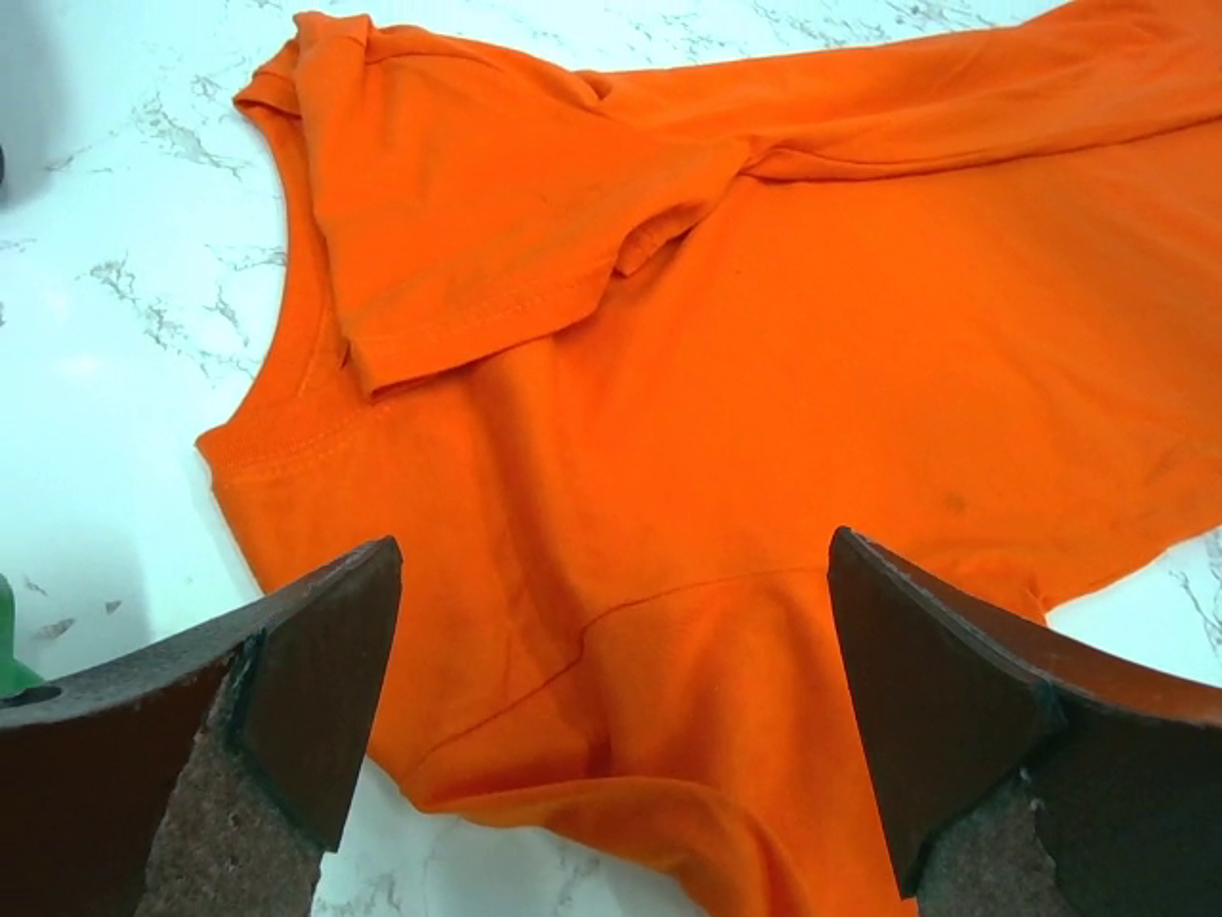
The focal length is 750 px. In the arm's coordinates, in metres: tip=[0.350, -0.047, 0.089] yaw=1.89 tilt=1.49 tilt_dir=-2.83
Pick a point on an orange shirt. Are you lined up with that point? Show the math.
Orange shirt: pixel (625, 333)
Going straight down, the gripper lands at: (605, 661)
Gap right in the picture ≈ 0.007 m
Gap up in the picture ≈ 0.126 m
Picture right, in the arm's axes = (cos(yaw), sin(yaw)) = (cos(1.89), sin(1.89)) = (-0.314, 0.949)
Picture up, in the arm's axes = (-sin(yaw), cos(yaw)) = (-0.949, -0.314)
Move = gap right × picture right + gap up × picture up = 0.007 × (-0.314, 0.949) + 0.126 × (-0.949, -0.314) = (-0.122, -0.033) m
Target = tip + move = (0.350, -0.047) + (-0.122, -0.033) = (0.228, -0.080) m
Distance to move = √((-0.122)² + (-0.033)²) = 0.126 m
Lined up (within 0.02 m)? 0.126 ≥ 0.02, so no
